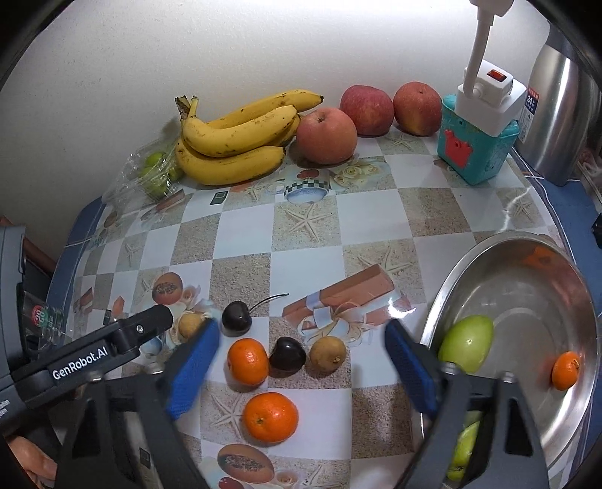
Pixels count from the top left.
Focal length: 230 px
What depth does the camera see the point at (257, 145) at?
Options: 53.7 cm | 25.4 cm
25.4 cm
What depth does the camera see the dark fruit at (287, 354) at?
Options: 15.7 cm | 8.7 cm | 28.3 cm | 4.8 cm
15.7 cm
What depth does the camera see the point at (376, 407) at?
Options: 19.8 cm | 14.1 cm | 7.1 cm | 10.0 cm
14.1 cm
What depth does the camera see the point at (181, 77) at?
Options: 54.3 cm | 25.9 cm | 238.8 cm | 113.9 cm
25.9 cm
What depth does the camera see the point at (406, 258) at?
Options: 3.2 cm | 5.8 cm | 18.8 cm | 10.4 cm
18.8 cm
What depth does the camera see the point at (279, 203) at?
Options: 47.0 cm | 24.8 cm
24.8 cm
